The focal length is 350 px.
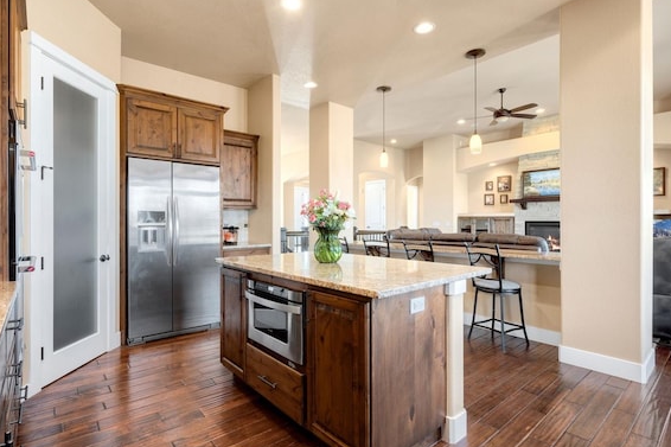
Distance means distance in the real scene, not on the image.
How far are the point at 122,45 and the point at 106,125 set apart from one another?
3.61 feet

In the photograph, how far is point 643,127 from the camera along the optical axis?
2.72 metres

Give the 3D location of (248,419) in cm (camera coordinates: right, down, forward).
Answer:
(-55, 123, 223)

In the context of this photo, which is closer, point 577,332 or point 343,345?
point 343,345

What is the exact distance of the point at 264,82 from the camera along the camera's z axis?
4684 mm

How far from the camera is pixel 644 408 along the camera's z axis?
2.34 meters

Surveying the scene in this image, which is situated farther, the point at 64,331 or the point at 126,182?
the point at 126,182

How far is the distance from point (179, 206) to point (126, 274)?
2.79 ft

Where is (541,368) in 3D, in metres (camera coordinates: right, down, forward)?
(1.71, 1.20, 2.99)

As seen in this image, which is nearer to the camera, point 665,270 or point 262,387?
point 262,387

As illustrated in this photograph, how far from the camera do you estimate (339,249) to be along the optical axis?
2.64m

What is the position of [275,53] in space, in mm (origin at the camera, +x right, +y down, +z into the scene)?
(-680, -1912, 3959)

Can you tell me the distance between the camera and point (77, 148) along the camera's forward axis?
298 cm

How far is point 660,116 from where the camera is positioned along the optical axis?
5.87 meters

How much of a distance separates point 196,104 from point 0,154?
2.57 m

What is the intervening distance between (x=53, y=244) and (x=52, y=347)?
79cm

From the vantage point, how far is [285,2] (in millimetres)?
3022

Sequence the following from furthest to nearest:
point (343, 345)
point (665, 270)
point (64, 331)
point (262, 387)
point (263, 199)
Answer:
point (263, 199), point (665, 270), point (64, 331), point (262, 387), point (343, 345)

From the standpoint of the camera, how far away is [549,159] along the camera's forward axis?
24.6 ft

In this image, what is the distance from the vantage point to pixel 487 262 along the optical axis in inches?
148

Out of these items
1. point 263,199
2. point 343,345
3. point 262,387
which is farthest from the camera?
point 263,199

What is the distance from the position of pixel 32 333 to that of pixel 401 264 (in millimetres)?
2689

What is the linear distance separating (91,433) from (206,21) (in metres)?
3.39
